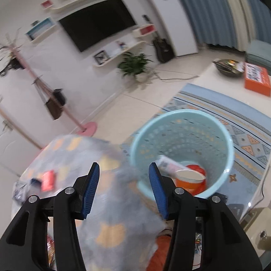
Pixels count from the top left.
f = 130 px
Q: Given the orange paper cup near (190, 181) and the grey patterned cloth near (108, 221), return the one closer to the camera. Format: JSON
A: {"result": "grey patterned cloth"}
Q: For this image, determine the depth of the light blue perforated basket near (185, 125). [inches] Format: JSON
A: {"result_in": 15.2}
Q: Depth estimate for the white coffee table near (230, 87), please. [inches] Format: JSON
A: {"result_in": 25.2}
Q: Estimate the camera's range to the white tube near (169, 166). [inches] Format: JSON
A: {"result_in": 15.9}
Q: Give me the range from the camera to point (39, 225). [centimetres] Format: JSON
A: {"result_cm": 4.4}
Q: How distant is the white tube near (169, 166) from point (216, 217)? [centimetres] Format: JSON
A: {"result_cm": 36.2}
